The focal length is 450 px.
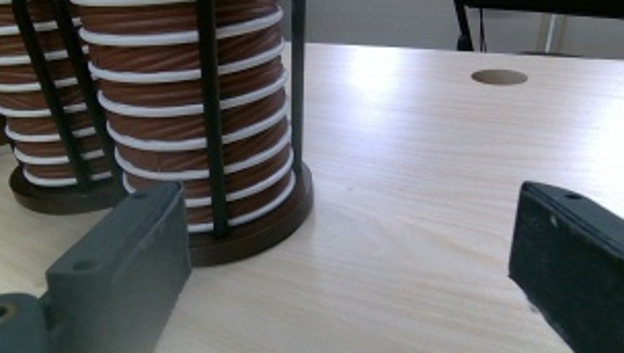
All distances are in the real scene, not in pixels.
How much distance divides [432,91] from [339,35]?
56.02 inches

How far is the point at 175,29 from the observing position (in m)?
0.164

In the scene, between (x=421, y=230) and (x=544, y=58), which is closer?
(x=421, y=230)

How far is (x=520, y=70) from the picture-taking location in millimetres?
428

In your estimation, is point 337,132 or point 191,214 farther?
point 337,132

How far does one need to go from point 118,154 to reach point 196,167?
0.149 feet

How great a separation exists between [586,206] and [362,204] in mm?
162

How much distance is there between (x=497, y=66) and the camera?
44.5 centimetres

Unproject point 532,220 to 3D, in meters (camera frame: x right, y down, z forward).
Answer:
(0.045, 0.009, 0.091)

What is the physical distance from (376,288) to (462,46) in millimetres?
1095

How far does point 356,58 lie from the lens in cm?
50.0

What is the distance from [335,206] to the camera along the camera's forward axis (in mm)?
244

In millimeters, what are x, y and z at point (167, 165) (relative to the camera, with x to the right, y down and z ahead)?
(-62, -5, 190)

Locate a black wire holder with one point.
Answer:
[216,87]

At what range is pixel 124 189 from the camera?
22.5cm

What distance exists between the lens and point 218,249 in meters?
0.201

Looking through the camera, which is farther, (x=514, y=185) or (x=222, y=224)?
(x=514, y=185)

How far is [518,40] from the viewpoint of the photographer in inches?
57.18
